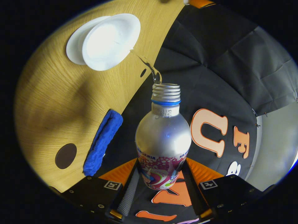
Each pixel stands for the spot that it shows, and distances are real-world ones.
The direct distance between the point at [127, 93] and the point at [174, 137] works out to 39.4 centimeters.
The scene depth at the point at [99, 174] is 40.5 centimeters.
The point at [118, 103] lies at a distance from the point at [131, 182] of about 35.5 centimeters.
